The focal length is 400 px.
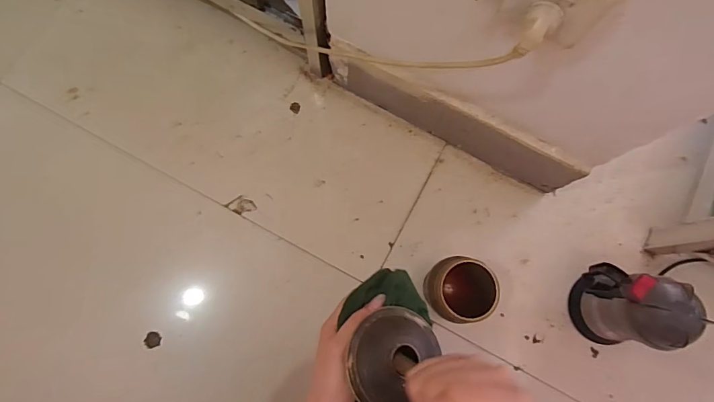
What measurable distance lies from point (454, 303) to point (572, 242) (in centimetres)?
25.5

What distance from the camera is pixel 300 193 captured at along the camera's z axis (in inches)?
28.96

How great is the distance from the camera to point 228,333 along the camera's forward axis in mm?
688

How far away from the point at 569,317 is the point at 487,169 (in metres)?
0.30

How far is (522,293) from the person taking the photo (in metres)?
0.71

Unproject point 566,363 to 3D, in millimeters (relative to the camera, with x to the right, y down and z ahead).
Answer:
(357, 277, 685)

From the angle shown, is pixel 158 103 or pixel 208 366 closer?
pixel 208 366

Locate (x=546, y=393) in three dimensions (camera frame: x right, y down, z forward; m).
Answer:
(0.316, 0.322, 0.670)

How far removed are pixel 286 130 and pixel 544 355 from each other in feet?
1.99

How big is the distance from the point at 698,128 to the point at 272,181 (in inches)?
32.49

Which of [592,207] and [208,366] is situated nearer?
[208,366]

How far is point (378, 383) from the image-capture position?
309 millimetres

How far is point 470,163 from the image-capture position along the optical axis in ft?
2.47

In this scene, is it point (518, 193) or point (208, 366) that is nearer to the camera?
point (208, 366)

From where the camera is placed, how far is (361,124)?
76.7 cm

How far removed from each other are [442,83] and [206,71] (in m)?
0.46

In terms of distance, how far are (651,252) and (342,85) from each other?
2.097 ft

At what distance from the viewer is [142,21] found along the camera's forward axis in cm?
78.3

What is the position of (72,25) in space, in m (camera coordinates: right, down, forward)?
(-0.551, -0.341, 0.779)

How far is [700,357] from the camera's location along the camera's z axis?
69.5 centimetres

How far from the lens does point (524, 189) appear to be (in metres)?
0.75
